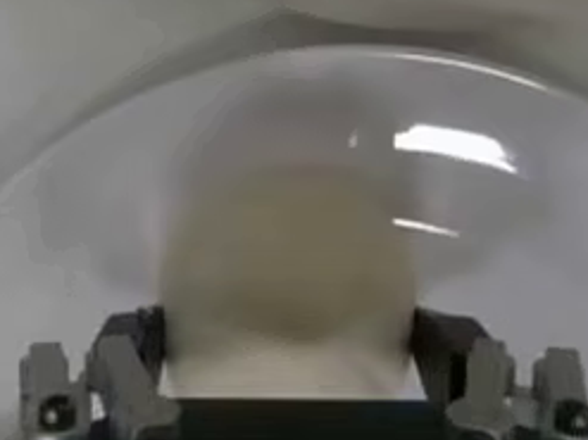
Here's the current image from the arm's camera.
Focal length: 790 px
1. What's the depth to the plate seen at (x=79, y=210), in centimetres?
23.5 cm.
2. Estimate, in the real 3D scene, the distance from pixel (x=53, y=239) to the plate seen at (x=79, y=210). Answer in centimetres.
1.1 cm.
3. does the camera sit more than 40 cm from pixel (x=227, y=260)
No.
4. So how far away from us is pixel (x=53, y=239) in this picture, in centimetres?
23.4 cm.
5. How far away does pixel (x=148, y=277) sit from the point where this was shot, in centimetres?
24.3 cm.
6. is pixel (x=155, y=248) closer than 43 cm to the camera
Yes.
